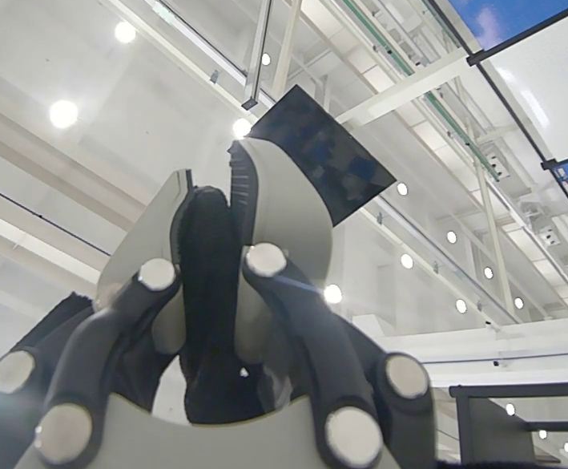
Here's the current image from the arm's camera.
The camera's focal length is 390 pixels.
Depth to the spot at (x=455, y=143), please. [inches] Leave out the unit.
213.2
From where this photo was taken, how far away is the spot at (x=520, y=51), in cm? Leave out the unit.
290.8
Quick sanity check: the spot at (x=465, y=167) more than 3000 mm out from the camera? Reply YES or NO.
YES
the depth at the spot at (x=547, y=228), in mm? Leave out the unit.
5863
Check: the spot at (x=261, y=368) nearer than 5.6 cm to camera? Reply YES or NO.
NO
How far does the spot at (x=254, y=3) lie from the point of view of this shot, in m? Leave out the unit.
4.469
